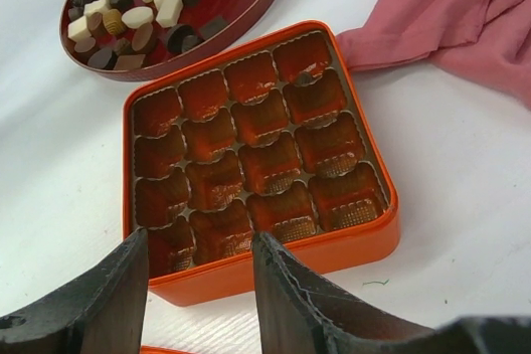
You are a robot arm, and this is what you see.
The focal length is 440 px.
**Question:** To get to the orange tin near (251, 158) in this view, which way must the pink cloth near (512, 13) slide, left or right?
**Answer:** left

**Question:** Compared to the chocolate near (104, 58), is the pink cloth near (512, 13) more to the left or to the right in this photo?
**Answer:** right

**Question:** If the robot picked up the chocolate near (104, 58) and carried it to the pink cloth near (512, 13), would that object end up farther from the camera or closer to it than where it started?
**Answer:** closer

**Question:** Which direction in the image, down or up, should the orange tin near (251, 158) be moved toward the chocolate near (104, 58)?
**Answer:** up

